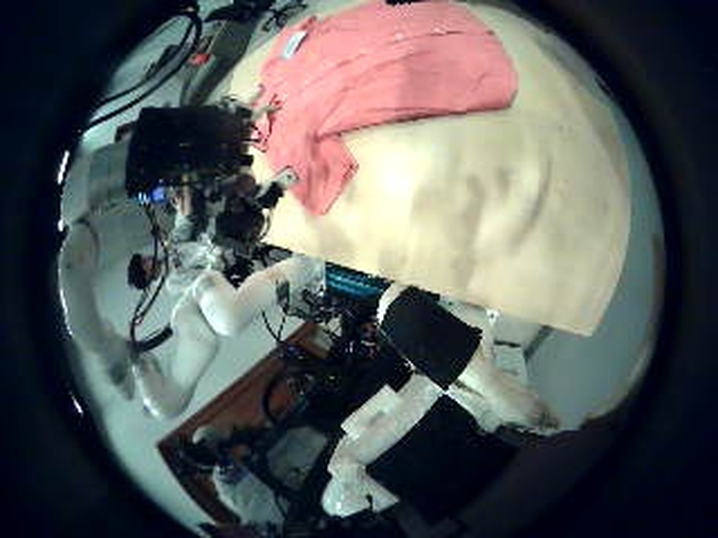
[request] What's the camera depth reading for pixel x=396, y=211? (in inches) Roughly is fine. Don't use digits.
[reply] Twelve inches.
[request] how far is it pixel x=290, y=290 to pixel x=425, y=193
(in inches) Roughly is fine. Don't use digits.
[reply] Fifteen inches.
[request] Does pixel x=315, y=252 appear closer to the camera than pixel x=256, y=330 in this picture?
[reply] Yes.
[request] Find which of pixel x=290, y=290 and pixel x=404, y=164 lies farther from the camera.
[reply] Pixel x=290, y=290.
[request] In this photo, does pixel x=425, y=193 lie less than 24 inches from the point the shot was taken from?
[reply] Yes.
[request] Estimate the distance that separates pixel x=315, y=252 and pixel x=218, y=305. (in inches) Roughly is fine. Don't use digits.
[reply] Ten inches.
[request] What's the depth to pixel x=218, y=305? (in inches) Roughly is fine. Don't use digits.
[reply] Eleven inches.
